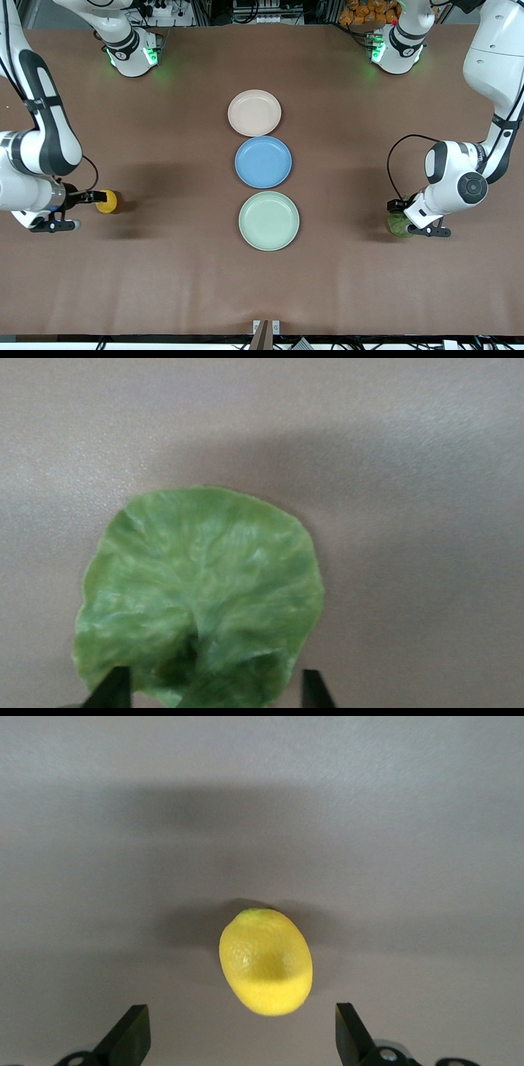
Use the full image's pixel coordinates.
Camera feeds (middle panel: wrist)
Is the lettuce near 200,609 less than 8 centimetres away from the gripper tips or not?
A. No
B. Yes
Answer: B
